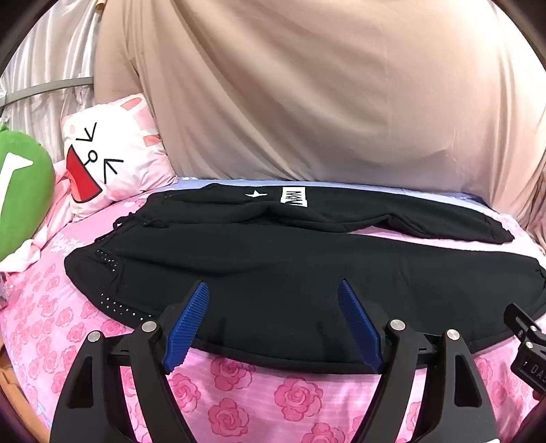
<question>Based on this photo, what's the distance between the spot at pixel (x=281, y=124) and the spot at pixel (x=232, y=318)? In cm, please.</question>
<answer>41.9</answer>
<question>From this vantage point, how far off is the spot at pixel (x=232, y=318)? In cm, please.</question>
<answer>17.7</answer>
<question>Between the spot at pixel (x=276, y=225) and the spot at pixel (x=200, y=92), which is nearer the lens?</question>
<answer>spot at pixel (x=276, y=225)</answer>
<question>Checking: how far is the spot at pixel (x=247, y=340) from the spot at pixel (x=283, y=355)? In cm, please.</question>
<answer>3.3</answer>
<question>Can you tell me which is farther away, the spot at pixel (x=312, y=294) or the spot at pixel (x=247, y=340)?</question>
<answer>spot at pixel (x=312, y=294)</answer>
